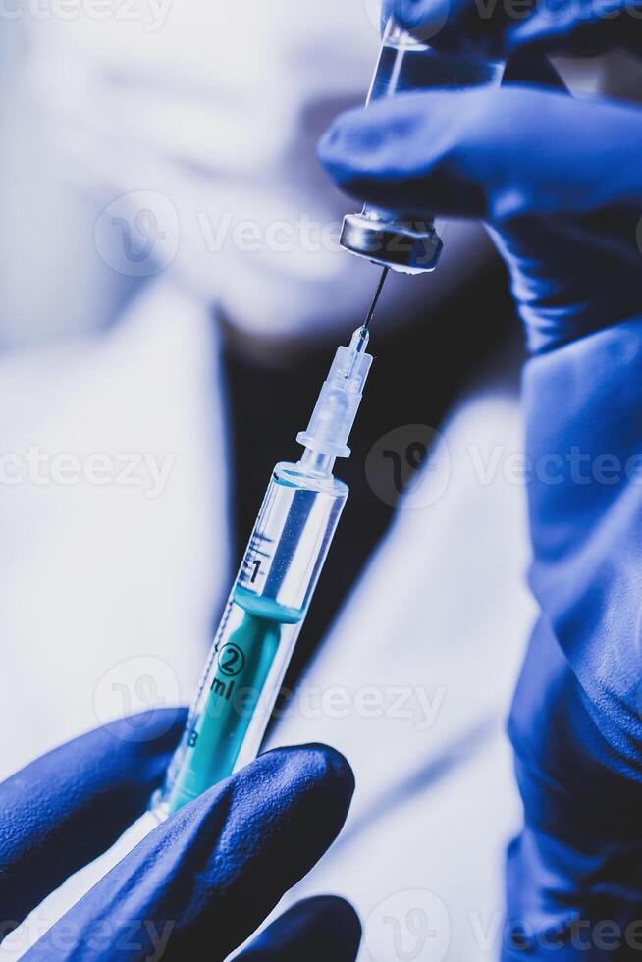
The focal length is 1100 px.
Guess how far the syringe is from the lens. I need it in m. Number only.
0.159

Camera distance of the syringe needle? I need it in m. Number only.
0.149

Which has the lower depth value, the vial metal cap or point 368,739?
vial metal cap

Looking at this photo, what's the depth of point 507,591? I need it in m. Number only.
0.199

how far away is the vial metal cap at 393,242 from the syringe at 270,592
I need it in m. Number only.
0.053

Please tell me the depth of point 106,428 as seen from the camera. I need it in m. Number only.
0.205

